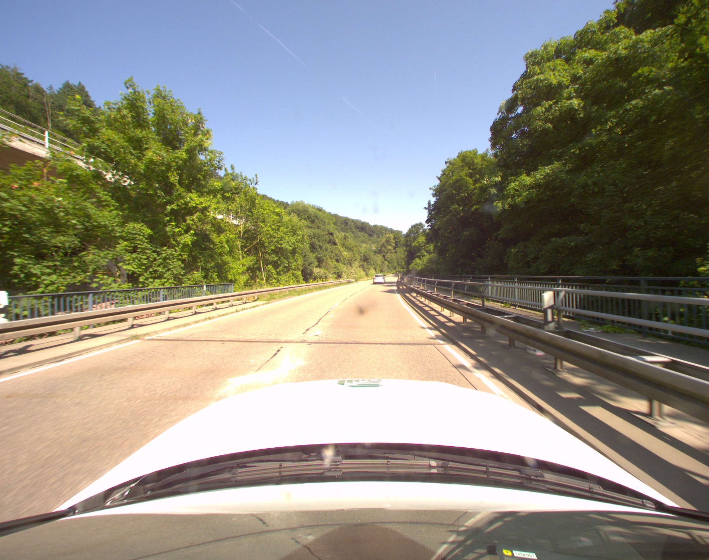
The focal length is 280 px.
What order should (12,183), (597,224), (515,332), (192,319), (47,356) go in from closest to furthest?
1. (515,332)
2. (47,356)
3. (12,183)
4. (192,319)
5. (597,224)

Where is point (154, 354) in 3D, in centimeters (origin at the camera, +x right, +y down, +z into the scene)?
(-378, 140, 530)

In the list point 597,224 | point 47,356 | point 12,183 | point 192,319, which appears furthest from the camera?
point 597,224

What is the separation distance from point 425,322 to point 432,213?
3394 cm

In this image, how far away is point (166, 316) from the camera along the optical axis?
893 cm

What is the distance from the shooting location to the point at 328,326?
820 cm

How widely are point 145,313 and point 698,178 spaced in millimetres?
17155

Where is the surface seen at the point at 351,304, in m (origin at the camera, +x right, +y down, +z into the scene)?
(-0.18, 1.22, 14.38)

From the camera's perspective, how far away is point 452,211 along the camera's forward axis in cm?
2718

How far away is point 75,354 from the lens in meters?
5.36

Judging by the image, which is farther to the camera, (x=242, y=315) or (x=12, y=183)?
(x=242, y=315)

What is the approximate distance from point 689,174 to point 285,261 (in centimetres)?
2436

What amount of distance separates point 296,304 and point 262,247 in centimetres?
1175

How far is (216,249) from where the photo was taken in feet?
52.7

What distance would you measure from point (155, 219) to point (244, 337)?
328 inches

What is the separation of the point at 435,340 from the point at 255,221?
20.1m

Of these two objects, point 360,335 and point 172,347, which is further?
point 360,335

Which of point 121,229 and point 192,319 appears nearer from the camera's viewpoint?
point 192,319

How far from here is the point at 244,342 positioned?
6.29 metres

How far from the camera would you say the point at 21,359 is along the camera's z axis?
4861mm

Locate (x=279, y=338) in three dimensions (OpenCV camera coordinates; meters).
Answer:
(-1.84, 1.40, 6.84)

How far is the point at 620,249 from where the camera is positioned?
1189 cm

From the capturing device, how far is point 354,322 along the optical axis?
8.90 metres
